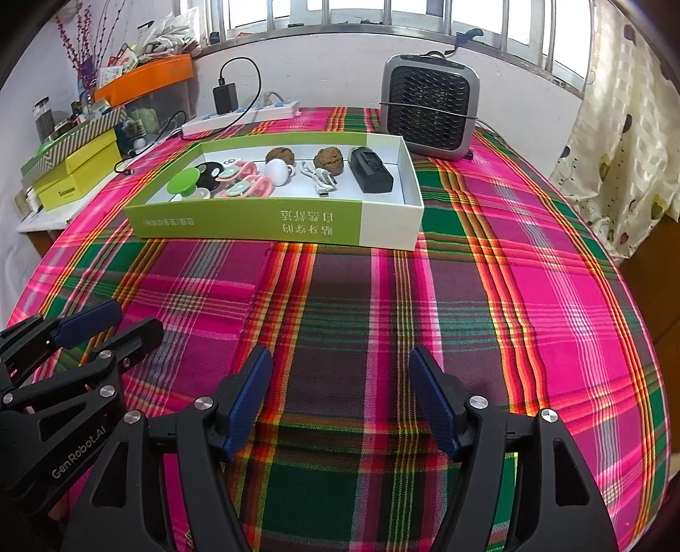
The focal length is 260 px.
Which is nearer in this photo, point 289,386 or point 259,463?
point 259,463

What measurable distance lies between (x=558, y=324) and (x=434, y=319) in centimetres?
9.6

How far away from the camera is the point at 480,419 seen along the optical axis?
0.211 feet

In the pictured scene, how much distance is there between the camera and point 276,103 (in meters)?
0.44

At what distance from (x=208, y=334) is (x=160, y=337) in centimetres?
3.2

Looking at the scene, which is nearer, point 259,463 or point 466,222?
point 259,463

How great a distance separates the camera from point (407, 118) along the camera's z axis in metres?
0.25

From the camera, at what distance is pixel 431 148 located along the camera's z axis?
0.881 feet

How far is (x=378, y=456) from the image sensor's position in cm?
9.1

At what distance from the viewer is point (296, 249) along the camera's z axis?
0.17 m

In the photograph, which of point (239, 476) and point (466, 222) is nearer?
point (239, 476)

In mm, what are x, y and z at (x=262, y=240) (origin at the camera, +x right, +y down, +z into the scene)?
(-54, -32, 179)

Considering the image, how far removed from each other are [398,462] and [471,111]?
32.6 cm

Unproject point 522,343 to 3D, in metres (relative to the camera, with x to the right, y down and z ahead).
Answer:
(0.108, 0.034, 0.122)

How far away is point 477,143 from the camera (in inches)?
14.17

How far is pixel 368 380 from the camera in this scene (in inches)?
4.55

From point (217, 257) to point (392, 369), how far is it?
135 mm

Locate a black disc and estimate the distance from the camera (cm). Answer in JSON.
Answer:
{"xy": [208, 174], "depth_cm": 21.5}
